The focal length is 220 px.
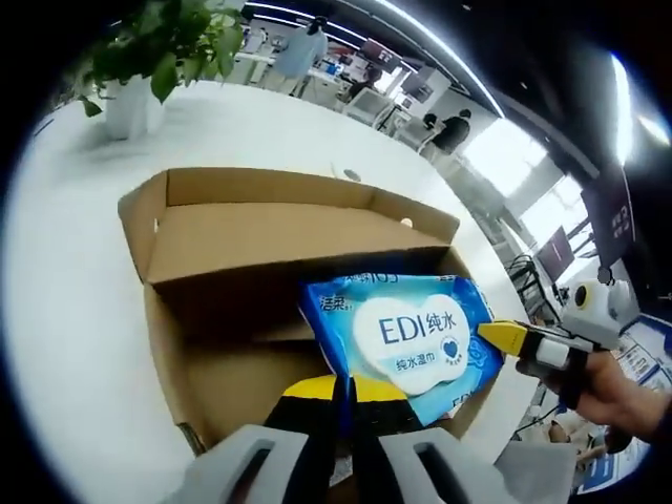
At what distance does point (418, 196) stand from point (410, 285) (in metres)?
0.483

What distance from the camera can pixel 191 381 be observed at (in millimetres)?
119

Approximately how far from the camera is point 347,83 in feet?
6.592

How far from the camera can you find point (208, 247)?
11.1cm

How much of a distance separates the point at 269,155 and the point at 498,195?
167.93 inches

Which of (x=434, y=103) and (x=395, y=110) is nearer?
(x=395, y=110)

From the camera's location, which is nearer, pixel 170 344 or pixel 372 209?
pixel 170 344

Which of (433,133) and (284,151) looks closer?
(284,151)

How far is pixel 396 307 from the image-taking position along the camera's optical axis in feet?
0.474

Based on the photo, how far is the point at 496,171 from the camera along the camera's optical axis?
3343 mm

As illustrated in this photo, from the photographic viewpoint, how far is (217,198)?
0.199 metres

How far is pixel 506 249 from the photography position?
1.677 meters

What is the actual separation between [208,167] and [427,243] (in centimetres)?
24.5

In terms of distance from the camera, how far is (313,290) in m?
0.128

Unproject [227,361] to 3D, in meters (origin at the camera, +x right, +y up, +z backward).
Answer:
(-0.092, -0.068, -0.145)

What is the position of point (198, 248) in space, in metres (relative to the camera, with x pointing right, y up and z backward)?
(-0.085, 0.015, -0.107)

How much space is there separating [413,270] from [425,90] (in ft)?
12.105
